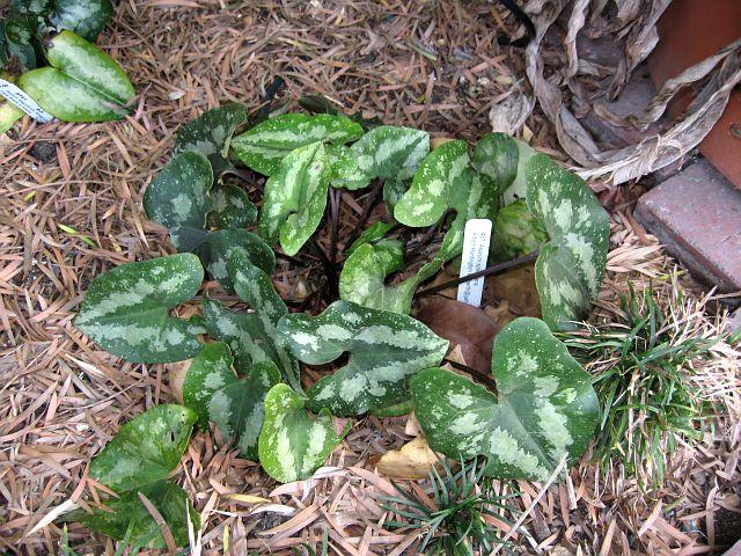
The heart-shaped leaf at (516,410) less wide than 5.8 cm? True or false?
false
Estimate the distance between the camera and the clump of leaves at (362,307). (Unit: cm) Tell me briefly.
It's about 79.1 cm away.
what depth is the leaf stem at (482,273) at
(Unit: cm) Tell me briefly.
That's 85.1 cm.
